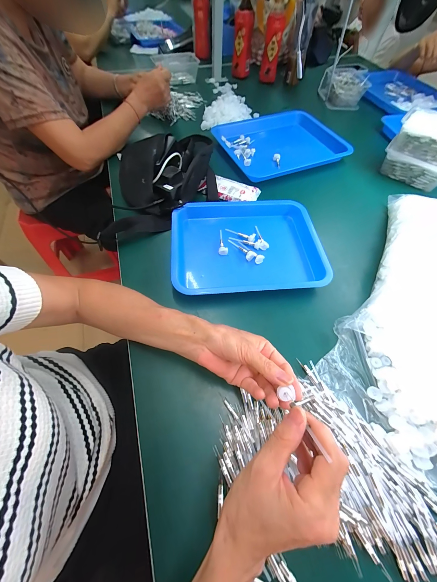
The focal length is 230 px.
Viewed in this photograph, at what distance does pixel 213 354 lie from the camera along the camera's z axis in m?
0.276

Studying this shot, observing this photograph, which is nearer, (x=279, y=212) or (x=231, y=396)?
(x=231, y=396)

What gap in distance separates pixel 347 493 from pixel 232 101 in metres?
1.000

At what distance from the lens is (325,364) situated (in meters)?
0.342

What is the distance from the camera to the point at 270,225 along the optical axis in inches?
20.26

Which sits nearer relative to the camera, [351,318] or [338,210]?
[351,318]

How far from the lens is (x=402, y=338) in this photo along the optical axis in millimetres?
363

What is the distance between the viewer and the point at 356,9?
1.552m

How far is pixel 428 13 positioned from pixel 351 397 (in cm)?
182.6

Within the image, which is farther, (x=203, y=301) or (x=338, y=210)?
(x=338, y=210)

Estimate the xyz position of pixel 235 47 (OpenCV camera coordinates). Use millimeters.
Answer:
(64, -900, 832)

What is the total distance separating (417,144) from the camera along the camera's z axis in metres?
0.534

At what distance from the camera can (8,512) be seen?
7.97 inches

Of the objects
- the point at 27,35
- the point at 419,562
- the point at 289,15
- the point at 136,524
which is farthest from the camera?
the point at 289,15

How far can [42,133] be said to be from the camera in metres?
0.508

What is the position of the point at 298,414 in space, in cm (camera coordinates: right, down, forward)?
(7.0, 10.8, 19.7)

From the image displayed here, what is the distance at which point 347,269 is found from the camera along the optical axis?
45.6cm

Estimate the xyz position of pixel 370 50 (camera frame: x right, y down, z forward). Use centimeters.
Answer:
(88.2, -139.5, 130.5)

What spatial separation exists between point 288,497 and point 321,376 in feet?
0.651

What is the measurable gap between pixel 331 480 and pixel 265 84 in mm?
1242

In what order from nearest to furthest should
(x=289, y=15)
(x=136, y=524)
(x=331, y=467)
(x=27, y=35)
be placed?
(x=331, y=467) → (x=136, y=524) → (x=27, y=35) → (x=289, y=15)

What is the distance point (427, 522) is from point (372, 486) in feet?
0.224

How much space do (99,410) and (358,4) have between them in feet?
8.871
